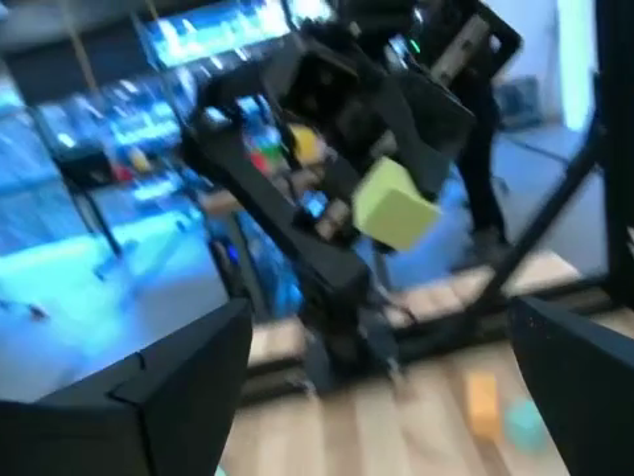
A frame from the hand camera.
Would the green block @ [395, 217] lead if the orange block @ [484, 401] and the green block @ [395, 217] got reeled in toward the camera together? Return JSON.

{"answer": "yes"}

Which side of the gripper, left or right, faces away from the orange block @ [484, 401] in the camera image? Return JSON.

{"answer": "left"}

